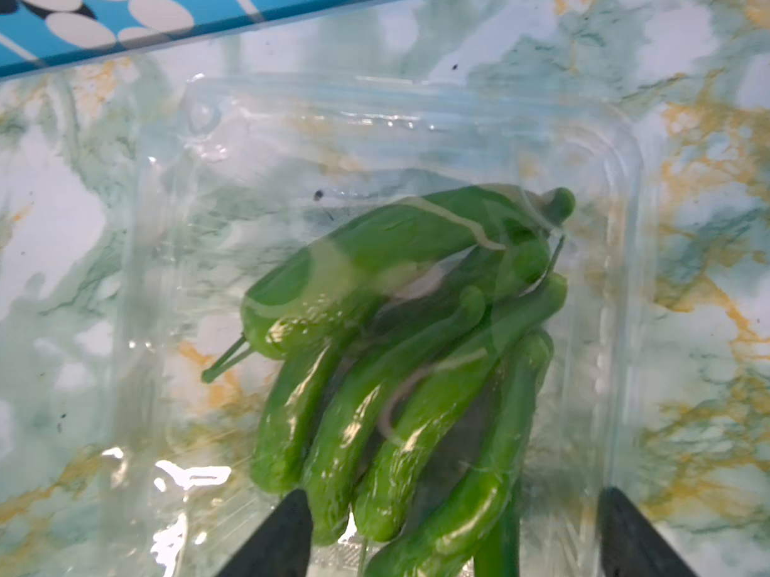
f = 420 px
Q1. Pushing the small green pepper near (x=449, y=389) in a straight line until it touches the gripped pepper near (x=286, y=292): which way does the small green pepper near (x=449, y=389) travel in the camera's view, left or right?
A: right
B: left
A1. B: left

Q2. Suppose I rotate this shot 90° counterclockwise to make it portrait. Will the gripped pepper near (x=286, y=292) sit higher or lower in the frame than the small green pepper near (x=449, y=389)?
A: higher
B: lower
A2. B: lower

